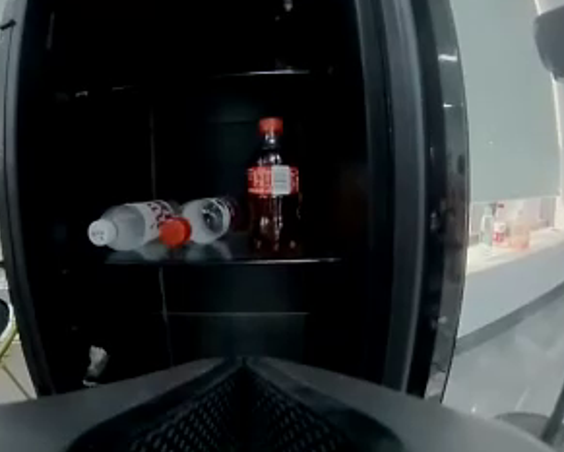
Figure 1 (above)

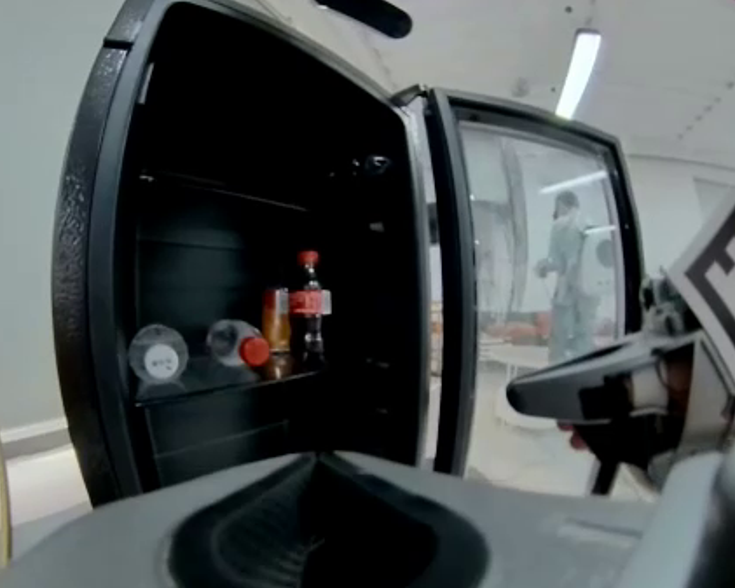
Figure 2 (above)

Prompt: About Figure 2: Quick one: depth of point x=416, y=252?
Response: Roughly 14.1 inches

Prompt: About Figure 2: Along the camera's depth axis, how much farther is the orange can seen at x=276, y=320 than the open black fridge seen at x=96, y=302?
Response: Roughly 13.9 inches

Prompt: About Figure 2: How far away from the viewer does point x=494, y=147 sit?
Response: Roughly 14.5 inches

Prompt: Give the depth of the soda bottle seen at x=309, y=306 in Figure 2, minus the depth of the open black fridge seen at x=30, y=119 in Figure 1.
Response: 5.4 inches

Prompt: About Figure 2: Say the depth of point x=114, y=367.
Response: Roughly 4.0 inches

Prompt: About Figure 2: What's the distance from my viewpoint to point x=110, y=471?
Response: Roughly 3.5 inches

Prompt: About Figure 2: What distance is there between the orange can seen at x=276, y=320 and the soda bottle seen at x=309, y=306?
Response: Roughly 4.9 inches

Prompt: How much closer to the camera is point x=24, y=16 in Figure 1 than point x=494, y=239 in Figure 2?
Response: 7.0 inches

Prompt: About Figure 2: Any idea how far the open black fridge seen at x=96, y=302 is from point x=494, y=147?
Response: Roughly 19.3 inches

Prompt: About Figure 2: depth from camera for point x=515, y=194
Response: Roughly 14.6 inches

